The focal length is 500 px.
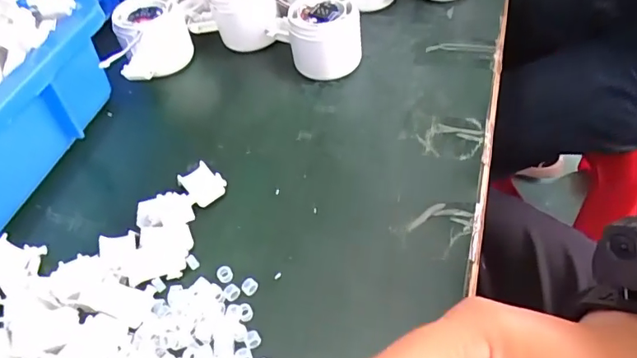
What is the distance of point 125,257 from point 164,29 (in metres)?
0.213

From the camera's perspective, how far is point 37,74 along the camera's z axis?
1.132ft

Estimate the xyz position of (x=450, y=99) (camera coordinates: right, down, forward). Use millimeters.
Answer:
(104, -63, 394)

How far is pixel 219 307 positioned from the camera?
29.2 centimetres

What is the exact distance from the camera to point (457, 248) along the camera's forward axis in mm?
303

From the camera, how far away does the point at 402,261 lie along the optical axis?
1.010 ft

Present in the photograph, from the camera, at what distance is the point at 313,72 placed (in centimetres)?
42.5

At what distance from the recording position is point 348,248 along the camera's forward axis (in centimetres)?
31.5

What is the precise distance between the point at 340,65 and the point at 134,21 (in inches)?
6.89

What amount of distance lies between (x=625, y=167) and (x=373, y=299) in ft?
2.049

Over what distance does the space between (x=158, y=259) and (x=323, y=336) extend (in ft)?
0.374

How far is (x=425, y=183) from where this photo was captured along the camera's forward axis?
0.341 meters

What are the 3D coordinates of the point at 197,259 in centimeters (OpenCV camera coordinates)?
(-7.6, 5.1, 31.8)

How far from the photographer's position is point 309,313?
0.292 meters

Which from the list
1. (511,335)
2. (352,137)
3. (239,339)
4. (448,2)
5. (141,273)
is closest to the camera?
(511,335)

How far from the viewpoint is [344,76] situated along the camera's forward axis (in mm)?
428

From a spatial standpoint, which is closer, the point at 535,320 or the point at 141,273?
the point at 535,320

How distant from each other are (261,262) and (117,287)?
0.086 m

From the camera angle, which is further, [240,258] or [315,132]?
[315,132]

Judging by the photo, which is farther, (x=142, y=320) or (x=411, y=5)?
(x=411, y=5)

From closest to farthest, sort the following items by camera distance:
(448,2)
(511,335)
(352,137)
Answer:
1. (511,335)
2. (352,137)
3. (448,2)

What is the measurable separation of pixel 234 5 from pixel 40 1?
0.476ft

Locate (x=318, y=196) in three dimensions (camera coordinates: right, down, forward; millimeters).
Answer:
(0, 12, 343)
